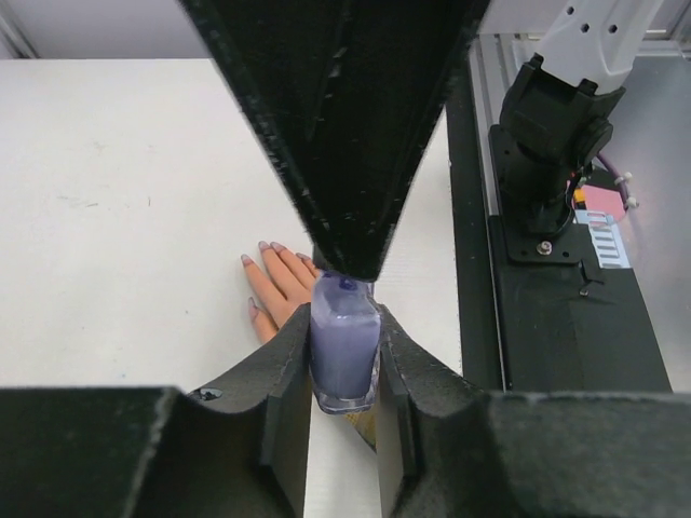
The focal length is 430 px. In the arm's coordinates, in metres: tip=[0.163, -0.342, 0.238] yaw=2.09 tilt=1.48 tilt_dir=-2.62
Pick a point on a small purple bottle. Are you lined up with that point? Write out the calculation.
Small purple bottle: pixel (347, 318)
Going straight down, the gripper lands at: (343, 314)
Error right in the image ≈ 0.003 m
Error up in the image ≈ -0.023 m
Image right, in the arm's axes = (cos(yaw), sin(yaw)) = (cos(2.09), sin(2.09)) = (-0.496, 0.868)
Image up, in the arm's axes = (-sin(yaw), cos(yaw)) = (-0.868, -0.496)
Move = error right · image right + error up · image up = 0.003 · (-0.496, 0.868) + (-0.023) · (-0.868, -0.496) = (0.018, 0.014) m
Target = tip + move = (0.163, -0.342) + (0.018, 0.014) = (0.181, -0.328) m
Length of the move = √(0.018² + 0.014²) = 0.023 m
Lined up (within 0.02 m)? 0.023 ≥ 0.02, so no
